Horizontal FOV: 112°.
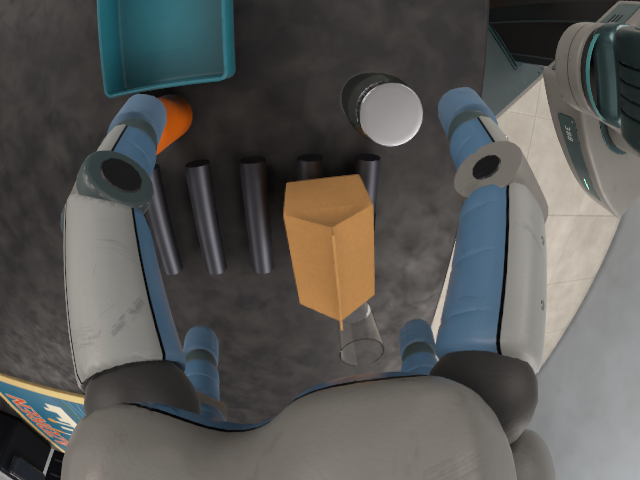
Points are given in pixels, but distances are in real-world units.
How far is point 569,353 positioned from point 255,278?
265.3cm

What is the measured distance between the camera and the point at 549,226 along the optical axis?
147.8cm

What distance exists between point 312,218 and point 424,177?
0.648 feet

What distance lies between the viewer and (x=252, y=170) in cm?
37.2

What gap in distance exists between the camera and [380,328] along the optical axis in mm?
577

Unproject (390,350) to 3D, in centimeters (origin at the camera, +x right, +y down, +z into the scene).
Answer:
(14.0, 22.0, 61.5)

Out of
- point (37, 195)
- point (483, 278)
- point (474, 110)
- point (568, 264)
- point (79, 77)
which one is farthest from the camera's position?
point (568, 264)

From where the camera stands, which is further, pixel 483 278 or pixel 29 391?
pixel 29 391

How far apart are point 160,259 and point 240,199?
149 mm

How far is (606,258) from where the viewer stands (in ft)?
5.340

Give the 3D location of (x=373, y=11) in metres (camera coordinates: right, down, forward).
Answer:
(0.061, -0.262, 0.308)

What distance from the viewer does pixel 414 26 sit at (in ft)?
1.043

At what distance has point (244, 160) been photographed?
0.379 metres

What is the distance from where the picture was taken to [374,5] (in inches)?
11.98

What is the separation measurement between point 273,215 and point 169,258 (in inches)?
6.39

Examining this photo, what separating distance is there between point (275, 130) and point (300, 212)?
13.1 centimetres

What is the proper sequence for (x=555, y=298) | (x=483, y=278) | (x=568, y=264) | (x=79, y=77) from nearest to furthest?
(x=483, y=278)
(x=79, y=77)
(x=568, y=264)
(x=555, y=298)

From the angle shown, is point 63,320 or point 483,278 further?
point 63,320

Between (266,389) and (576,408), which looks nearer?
(266,389)

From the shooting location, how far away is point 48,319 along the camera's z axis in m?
0.536

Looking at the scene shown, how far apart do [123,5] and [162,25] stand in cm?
6.5

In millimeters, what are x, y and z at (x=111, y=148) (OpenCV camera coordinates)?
(-58, -25, 76)

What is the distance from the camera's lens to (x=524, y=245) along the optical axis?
0.185 ft
